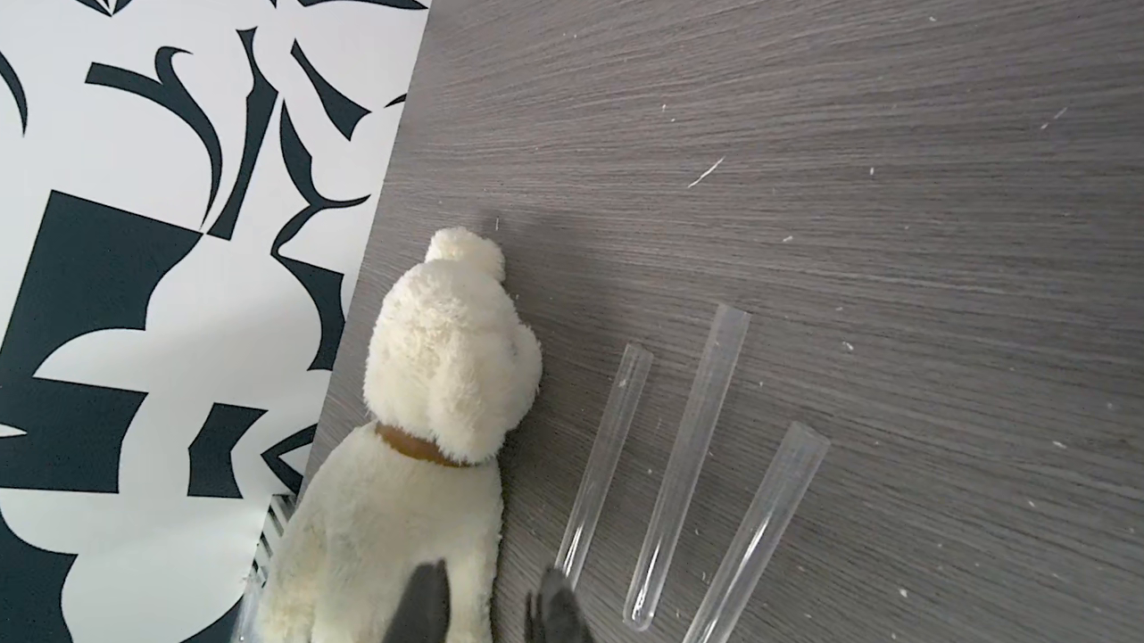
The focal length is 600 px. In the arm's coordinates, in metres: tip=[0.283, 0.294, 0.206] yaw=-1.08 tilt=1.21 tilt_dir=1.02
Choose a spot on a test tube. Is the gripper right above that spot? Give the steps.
Test tube: at (731, 323)
Where the gripper would land: (981, 596)
Offset right in the image ≈ -0.071 m
Offset up in the image ≈ 0.109 m
Image right, in the arm's axes = (cos(yaw), sin(yaw)) = (cos(-1.08), sin(-1.08)) = (0.471, -0.882)
Image up, in the arm's axes = (-sin(yaw), cos(yaw)) = (0.882, 0.471)
Move = offset right × image right + offset up × image up = -0.071 × (0.471, -0.882) + 0.109 × (0.882, 0.471) = (0.063, 0.114) m
New position = tip + move = (0.283, 0.294) + (0.063, 0.114) = (0.346, 0.408) m
Length of the move = √(0.063² + 0.114²) = 0.130 m
Lined up (within 0.02 m)? 0.130 ≥ 0.02, so no
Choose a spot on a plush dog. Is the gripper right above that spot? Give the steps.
Plush dog: at (404, 494)
Where the gripper would land: (981, 596)
Offset right in the image ≈ -0.234 m
Offset up in the image ≈ 0.043 m
Image right, in the arm's axes = (cos(yaw), sin(yaw)) = (cos(-1.08), sin(-1.08)) = (0.471, -0.882)
Image up, in the arm's axes = (-sin(yaw), cos(yaw)) = (0.882, 0.471)
Move = offset right × image right + offset up × image up = -0.234 × (0.471, -0.882) + 0.043 × (0.882, 0.471) = (-0.072, 0.227) m
New position = tip + move = (0.283, 0.294) + (-0.072, 0.227) = (0.211, 0.521) m
Length of the move = √((-0.072)² + 0.227²) = 0.238 m
Lined up (within 0.02 m)? 0.238 ≥ 0.02, so no
